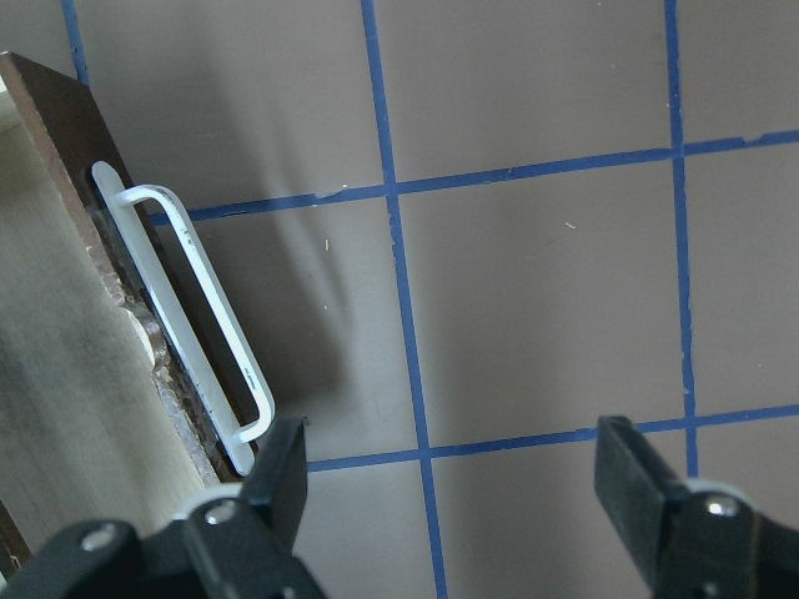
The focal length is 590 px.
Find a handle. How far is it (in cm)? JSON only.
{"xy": [120, 199], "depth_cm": 33.1}
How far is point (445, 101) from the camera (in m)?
0.471
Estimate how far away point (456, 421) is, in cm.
51.7
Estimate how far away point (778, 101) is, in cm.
46.9
